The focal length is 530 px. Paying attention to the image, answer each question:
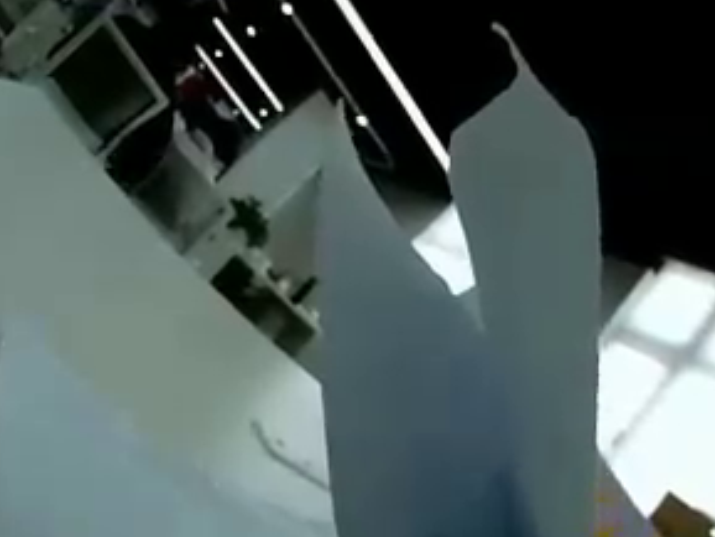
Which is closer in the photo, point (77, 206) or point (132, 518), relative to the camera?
point (132, 518)

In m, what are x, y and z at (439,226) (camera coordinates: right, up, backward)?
(0.796, 0.413, -5.057)

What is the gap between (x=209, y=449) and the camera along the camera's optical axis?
343 millimetres

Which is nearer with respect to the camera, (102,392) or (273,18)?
(102,392)

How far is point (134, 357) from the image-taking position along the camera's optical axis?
0.362m

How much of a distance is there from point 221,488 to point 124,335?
149 mm

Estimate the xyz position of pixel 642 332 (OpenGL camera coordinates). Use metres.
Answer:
(1.762, -0.409, -2.894)

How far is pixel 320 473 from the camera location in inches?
19.96

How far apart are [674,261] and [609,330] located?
2.363 ft

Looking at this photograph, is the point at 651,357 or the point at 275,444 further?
the point at 651,357

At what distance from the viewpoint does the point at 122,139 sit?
5.729ft

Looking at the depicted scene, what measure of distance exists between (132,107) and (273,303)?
206.8cm

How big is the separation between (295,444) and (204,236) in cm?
203.1

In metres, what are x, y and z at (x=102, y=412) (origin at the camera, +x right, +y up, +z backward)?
(-0.145, -0.075, -0.255)

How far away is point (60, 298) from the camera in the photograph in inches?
12.50

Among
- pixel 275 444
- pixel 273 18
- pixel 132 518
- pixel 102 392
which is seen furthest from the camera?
pixel 273 18

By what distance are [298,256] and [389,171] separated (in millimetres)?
1531

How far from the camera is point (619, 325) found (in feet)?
9.930

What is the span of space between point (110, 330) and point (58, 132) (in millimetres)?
501

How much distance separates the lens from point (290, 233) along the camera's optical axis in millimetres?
6336

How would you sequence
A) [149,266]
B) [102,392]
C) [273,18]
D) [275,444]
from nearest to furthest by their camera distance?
1. [102,392]
2. [275,444]
3. [149,266]
4. [273,18]

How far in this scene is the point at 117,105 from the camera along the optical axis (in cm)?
166.8

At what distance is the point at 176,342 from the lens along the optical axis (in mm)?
488
